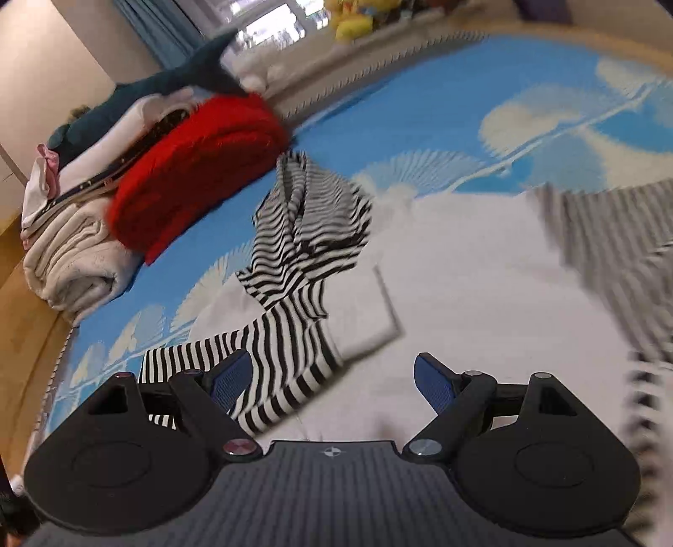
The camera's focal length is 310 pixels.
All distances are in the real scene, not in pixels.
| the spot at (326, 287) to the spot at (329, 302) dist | 2.5 cm. |
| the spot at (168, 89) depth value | 76.3 cm. |
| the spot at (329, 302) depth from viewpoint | 33.4 cm. |
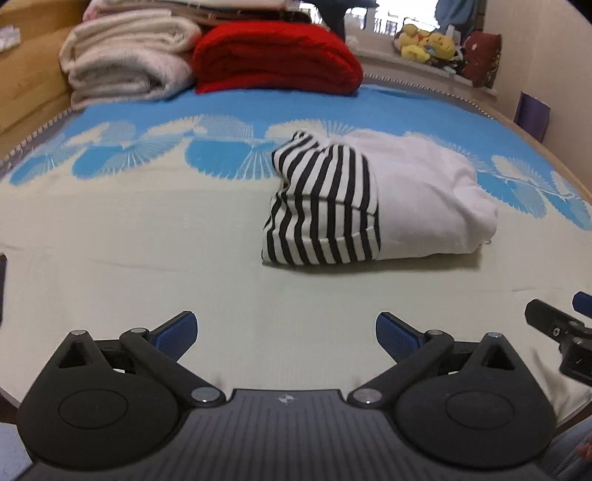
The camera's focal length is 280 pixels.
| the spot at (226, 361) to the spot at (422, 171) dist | 31.3 cm. |
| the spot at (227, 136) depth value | 57.5 cm. |
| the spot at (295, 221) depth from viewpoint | 29.4 cm. |
